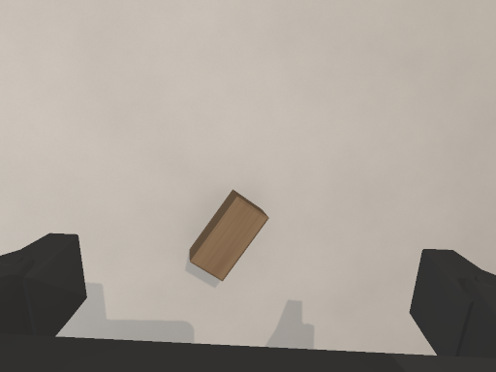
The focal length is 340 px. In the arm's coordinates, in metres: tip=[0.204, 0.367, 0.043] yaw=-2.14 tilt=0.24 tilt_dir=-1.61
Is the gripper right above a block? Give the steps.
Block: at (227, 235)
Going straight down, the gripper lands at: (224, 216)
Offset right in the picture ≈ 0.002 m
Offset up in the picture ≈ -0.011 m
Picture right, in the arm's axes = (cos(yaw), sin(yaw)) = (cos(-2.14), sin(-2.14)) = (-0.539, -0.842)
Picture up, in the arm's axes = (-sin(yaw), cos(yaw)) = (0.842, -0.539)
Move = offset right * picture right + offset up * picture up = 0.002 * (-0.539, -0.842) + (-0.011) * (0.842, -0.539) = (-0.010, 0.004) m
New position = tip + move = (0.204, 0.367) + (-0.010, 0.004) = (0.194, 0.371) m
Length of the move = sqrt((-0.010)^2 + 0.004^2) = 0.011 m
Lined up (within 0.02 m)? 0.011 < 0.02, so yes
